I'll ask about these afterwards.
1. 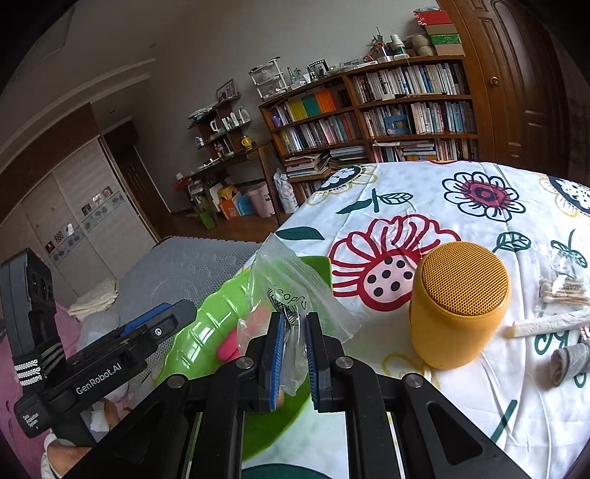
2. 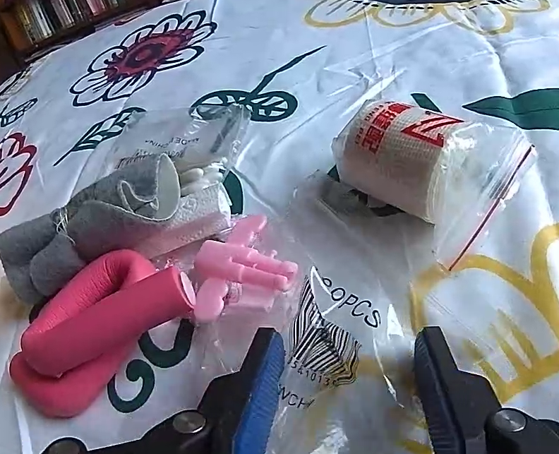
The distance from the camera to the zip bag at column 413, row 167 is 13 centimetres.
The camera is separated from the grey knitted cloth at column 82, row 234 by 15 centimetres.
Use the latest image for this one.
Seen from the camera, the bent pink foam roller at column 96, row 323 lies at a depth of 13 centimetres.
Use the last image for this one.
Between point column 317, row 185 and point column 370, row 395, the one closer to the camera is point column 370, row 395.
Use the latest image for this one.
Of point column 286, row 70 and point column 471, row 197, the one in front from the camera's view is point column 471, row 197.
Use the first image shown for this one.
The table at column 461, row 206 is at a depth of 26 centimetres.
